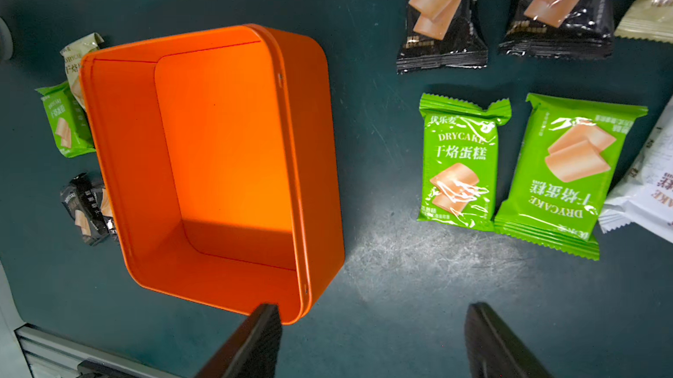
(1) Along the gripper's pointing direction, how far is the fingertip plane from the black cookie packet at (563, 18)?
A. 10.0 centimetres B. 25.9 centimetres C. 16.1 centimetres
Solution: A
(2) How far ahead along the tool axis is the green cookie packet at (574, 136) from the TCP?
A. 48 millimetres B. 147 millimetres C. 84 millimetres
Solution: C
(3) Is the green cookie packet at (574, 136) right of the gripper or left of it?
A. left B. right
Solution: B
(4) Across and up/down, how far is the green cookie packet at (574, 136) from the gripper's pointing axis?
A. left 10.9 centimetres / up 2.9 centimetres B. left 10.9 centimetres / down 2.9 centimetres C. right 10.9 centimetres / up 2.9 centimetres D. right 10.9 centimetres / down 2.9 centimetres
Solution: C
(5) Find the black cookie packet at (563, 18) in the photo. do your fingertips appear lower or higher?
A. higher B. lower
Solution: B
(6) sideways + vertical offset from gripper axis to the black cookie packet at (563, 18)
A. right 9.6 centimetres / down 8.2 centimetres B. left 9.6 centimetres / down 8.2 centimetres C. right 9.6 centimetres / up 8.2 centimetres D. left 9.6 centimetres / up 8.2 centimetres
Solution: C
